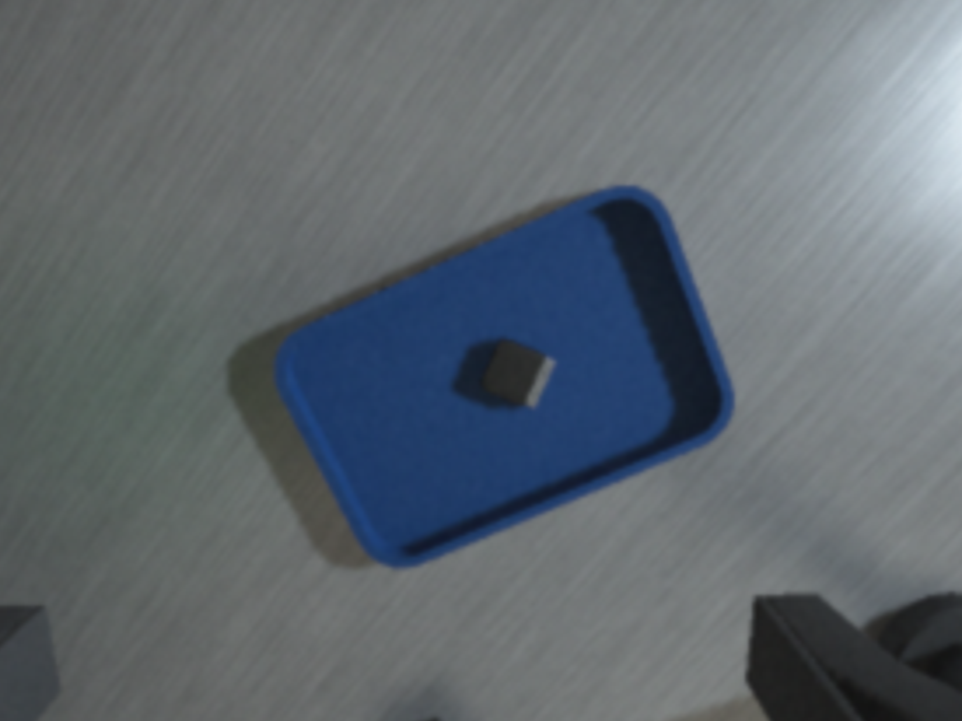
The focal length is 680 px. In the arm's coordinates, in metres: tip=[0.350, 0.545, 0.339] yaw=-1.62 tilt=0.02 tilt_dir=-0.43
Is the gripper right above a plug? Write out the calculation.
Plug: pixel (515, 372)
Going straight down, the gripper lands at: (445, 335)
Gap right in the picture: about 0.040 m
Gap up in the picture: about -0.020 m
Picture right, in the arm's axes = (cos(yaw), sin(yaw)) = (cos(-1.62), sin(-1.62)) = (-0.049, -0.999)
Picture up, in the arm's axes = (-sin(yaw), cos(yaw)) = (0.999, -0.049)
Move = gap right * picture right + gap up * picture up = 0.040 * (-0.049, -0.999) + (-0.020) * (0.999, -0.049) = (-0.022, -0.039) m
Goal = tip + move = (0.350, 0.545) + (-0.022, -0.039) = (0.328, 0.506) m
Length of the move = sqrt((-0.022)^2 + (-0.039)^2) = 0.045 m
Lined up (within 0.02 m)? 0.045 >= 0.02, so no
